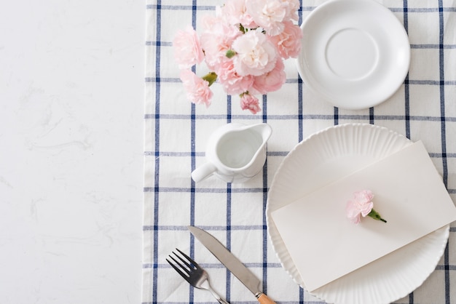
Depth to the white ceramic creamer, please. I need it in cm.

85.0 cm.

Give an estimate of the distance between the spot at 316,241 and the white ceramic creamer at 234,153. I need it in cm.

15.1 cm.

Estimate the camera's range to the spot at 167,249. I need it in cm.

87.9 cm.

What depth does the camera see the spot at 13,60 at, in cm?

91.2 cm.

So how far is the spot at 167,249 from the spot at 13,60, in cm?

32.8 cm.

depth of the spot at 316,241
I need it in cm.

85.5 cm.

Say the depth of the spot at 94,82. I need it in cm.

90.6 cm.

